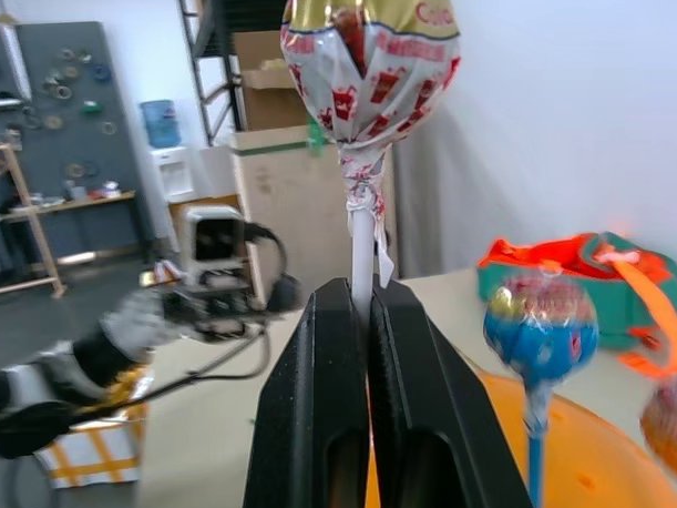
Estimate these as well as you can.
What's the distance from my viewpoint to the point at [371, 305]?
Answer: It's about 8.4 cm away.
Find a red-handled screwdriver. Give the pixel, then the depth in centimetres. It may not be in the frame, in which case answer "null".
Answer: null
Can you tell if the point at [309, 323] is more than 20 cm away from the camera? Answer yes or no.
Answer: No
